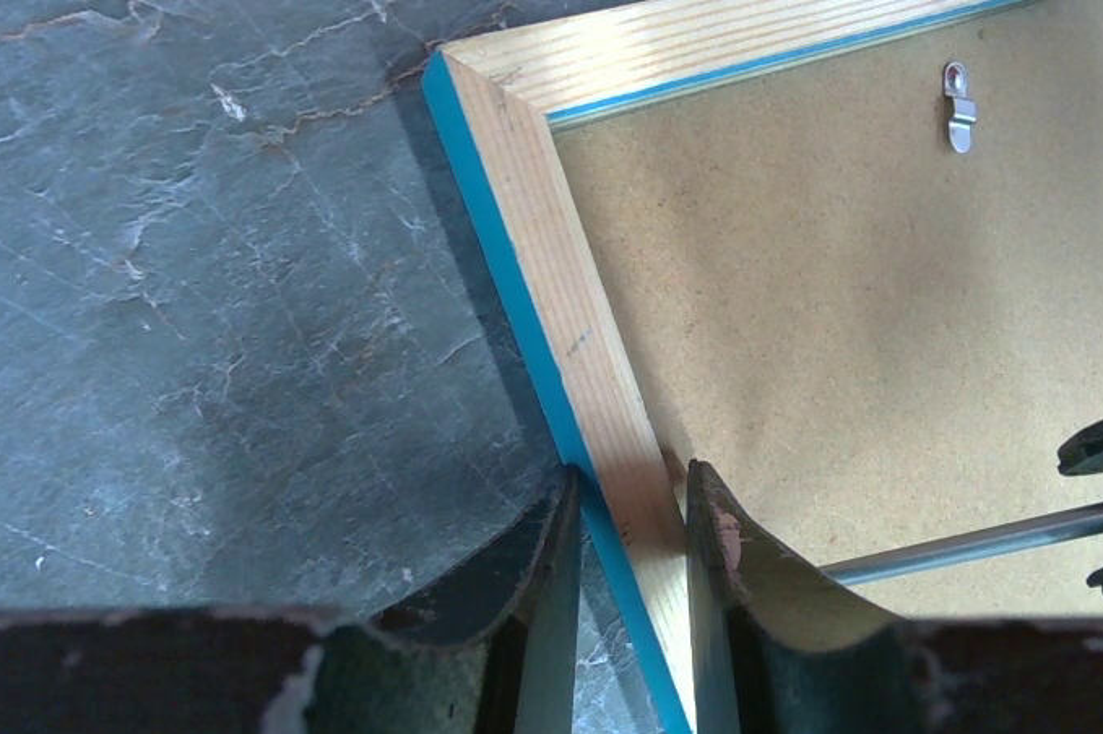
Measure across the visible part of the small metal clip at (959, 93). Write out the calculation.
Real size ≈ 2.2 cm
Endpoints: (956, 62), (965, 151)
Apparent size = sqrt((965 - 956)^2 + (151 - 62)^2) = 89 px
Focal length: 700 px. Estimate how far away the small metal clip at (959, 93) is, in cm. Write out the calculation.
Distance from the camera = focal length * real size / apparent size = 700 * 2.2 / 89 = 17.3 cm
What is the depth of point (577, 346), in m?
0.13
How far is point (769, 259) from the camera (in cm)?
15.9
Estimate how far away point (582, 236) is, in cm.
13.0
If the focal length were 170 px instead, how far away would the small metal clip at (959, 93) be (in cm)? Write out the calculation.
Distance from the camera = focal length * real size / apparent size = 170 * 2.2 / 89 = 4.2 cm
